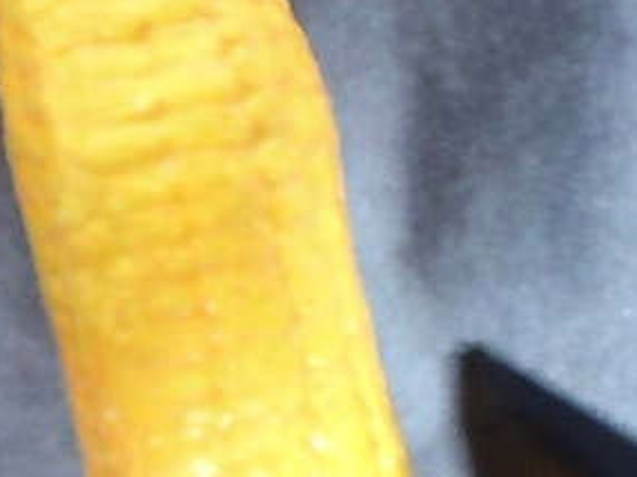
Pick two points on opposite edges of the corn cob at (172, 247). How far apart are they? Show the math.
True size ~ 3.7 cm
Endpoints: (38, 279), (346, 206)
Apparent size = sqrt((346 - 38)**2 + (279 - 206)**2) = 317 px
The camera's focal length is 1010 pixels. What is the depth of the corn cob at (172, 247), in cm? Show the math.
Distance = focal length * true size / apparent size = 1010 * 3.7 / 317 = 11.8 cm
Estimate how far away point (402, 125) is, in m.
0.146
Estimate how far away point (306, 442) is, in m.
0.111
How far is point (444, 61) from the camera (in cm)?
14.6
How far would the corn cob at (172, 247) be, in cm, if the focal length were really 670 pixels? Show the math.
Distance = focal length * true size / apparent size = 670 * 3.7 / 317 = 7.8 cm
